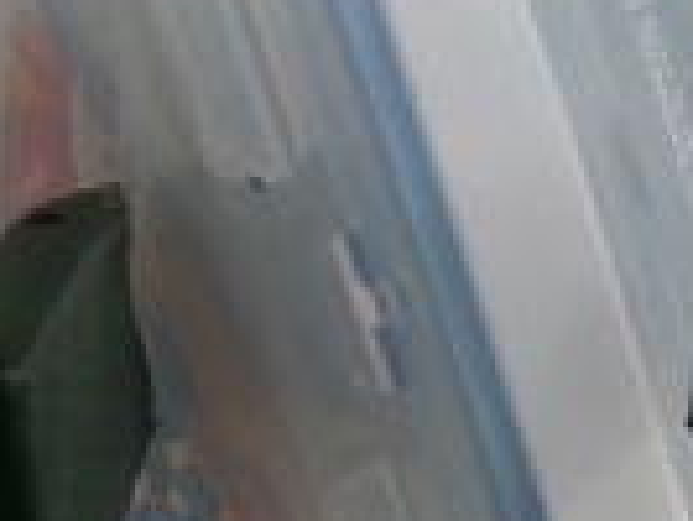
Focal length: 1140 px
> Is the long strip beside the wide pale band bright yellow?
No, it's blue.
> Determine whether the point at (96, 320) or the point at (622, 148) is closer to the camera. Reply in plain English.
It's the point at (96, 320).
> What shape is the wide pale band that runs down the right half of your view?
It's a long, straight-edged strip.
> From the camera, how far is the spot at (289, 237) (cm)? Round it. Reply in plain English.
Its depth is about 8 centimetres.
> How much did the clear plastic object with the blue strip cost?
I can't tell its price from this photo.
